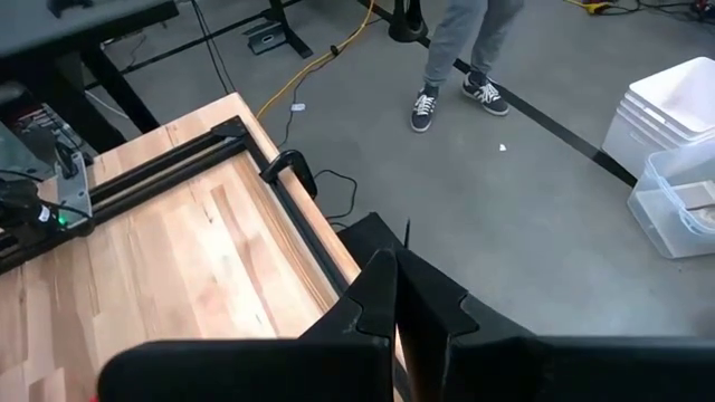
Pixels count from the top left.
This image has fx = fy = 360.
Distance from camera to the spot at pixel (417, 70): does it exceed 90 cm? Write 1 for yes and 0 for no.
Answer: 1
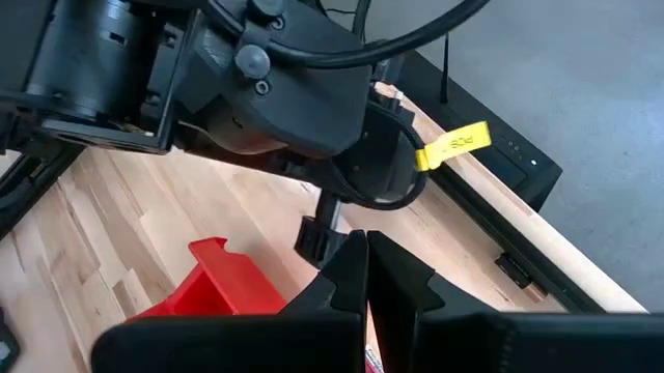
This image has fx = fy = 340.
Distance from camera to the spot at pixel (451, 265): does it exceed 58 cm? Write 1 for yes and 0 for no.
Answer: 0
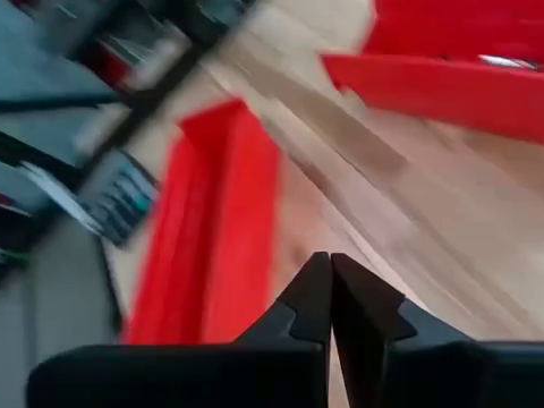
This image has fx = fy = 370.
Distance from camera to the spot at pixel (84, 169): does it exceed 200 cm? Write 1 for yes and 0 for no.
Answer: 0
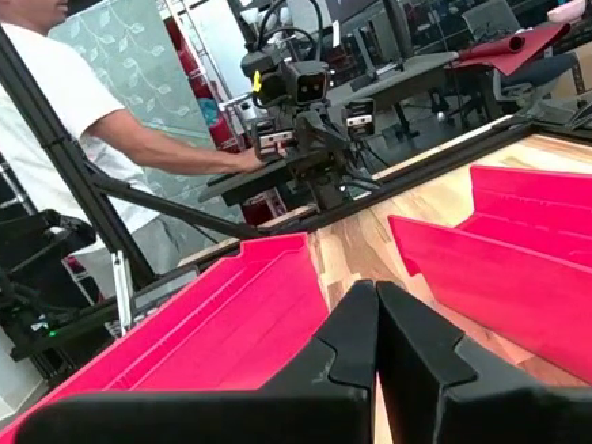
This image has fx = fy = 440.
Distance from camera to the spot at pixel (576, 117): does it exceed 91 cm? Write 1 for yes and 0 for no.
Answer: 0
